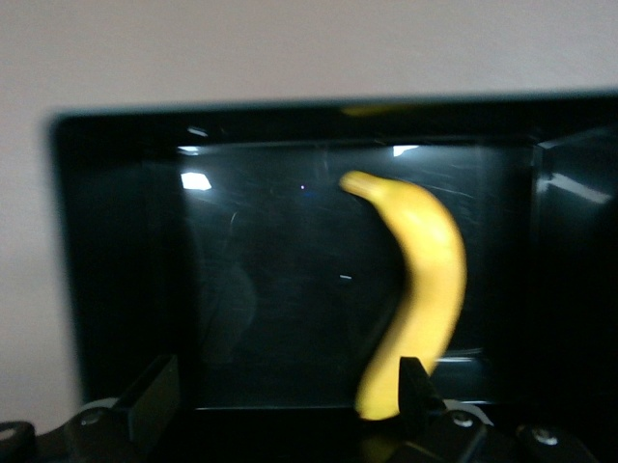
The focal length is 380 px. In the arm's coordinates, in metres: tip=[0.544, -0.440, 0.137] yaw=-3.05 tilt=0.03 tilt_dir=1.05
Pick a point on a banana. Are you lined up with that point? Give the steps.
Banana: at (416, 280)
Where the gripper would land: (302, 294)
Error right in the picture ~ 0.081 m
Error up in the picture ~ 0.019 m
Picture right, in the arm's axes = (cos(yaw), sin(yaw)) = (cos(-3.05), sin(-3.05)) = (-0.996, -0.091)
Picture up, in the arm's axes = (-sin(yaw), cos(yaw)) = (0.091, -0.996)
Move = error right * picture right + error up * picture up = 0.081 * (-0.996, -0.091) + 0.019 * (0.091, -0.996) = (-0.079, -0.026) m
New position = tip + move = (0.544, -0.440) + (-0.079, -0.026) = (0.465, -0.466) m
Distance to move = sqrt((-0.079)**2 + (-0.026)**2) = 0.083 m
Lined up (within 0.02 m)? 0.083 >= 0.02, so no
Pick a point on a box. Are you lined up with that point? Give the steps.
Box: at (116, 241)
Where the gripper would land: (302, 294)
Error right in the picture ~ -0.120 m
Error up in the picture ~ 0.051 m
Picture right, in the arm's axes = (cos(yaw), sin(yaw)) = (cos(-3.05), sin(-3.05)) = (-0.996, -0.091)
Picture up, in the arm's axes = (-sin(yaw), cos(yaw)) = (0.091, -0.996)
Move = error right * picture right + error up * picture up = -0.120 * (-0.996, -0.091) + 0.051 * (0.091, -0.996) = (0.124, -0.040) m
New position = tip + move = (0.544, -0.440) + (0.124, -0.040) = (0.668, -0.480) m
Distance to move = sqrt(0.124**2 + (-0.040)**2) = 0.130 m
Lined up (within 0.02 m)? 0.130 >= 0.02, so no
